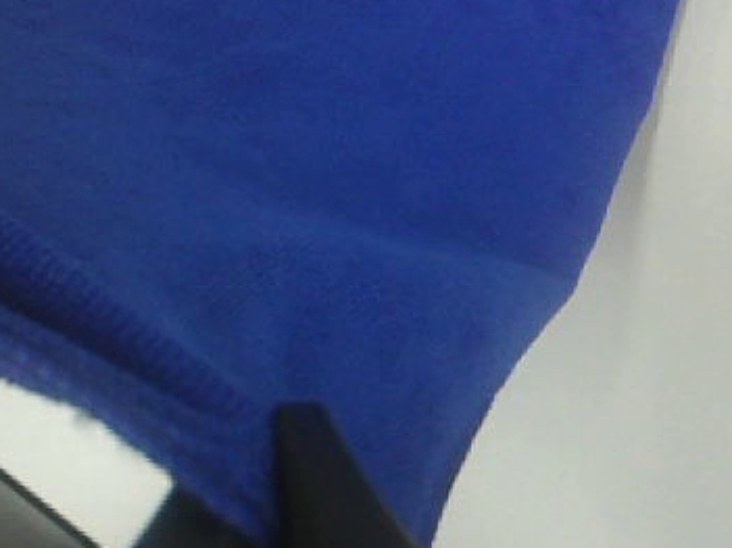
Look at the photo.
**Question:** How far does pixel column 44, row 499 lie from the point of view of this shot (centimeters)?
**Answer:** It's roughly 45.7 cm from the lens.

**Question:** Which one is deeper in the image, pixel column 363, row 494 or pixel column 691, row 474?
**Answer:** I think pixel column 691, row 474.

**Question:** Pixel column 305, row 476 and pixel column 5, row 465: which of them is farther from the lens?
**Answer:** Probably pixel column 5, row 465.

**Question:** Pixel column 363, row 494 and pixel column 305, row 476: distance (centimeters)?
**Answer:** Just about 0.6 cm.

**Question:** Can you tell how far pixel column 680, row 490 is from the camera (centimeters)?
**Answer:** Its depth is about 41.1 cm.

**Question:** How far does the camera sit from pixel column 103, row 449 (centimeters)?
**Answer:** The depth is 44.9 cm.

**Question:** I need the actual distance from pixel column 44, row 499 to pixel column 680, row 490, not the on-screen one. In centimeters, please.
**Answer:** I get 26.3 cm.

